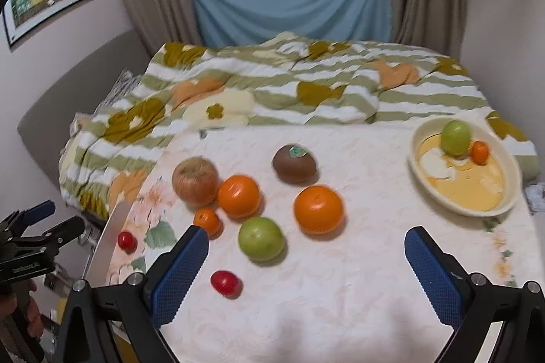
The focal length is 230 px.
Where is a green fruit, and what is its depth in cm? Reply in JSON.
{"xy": [261, 236], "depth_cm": 23.4}
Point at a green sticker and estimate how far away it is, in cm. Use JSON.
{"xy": [297, 151], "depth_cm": 31.9}
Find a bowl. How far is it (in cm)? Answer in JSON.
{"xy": [432, 125], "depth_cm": 34.8}
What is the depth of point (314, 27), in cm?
135.4
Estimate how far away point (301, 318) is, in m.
0.206
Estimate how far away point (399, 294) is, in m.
0.210
